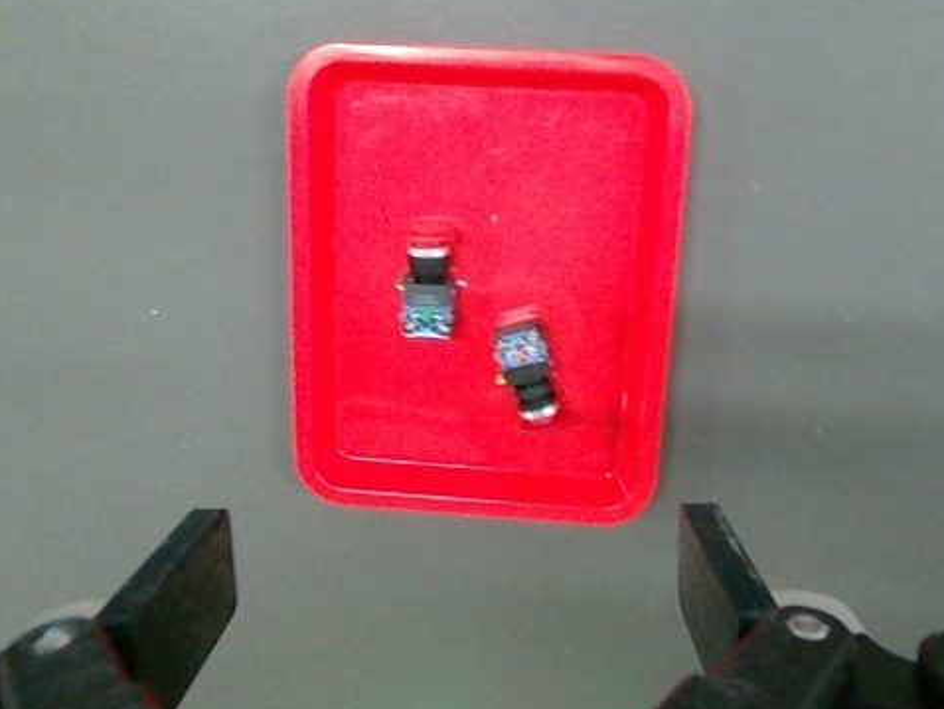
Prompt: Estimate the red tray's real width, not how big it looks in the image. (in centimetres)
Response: Around 26.9 cm, I'd say.

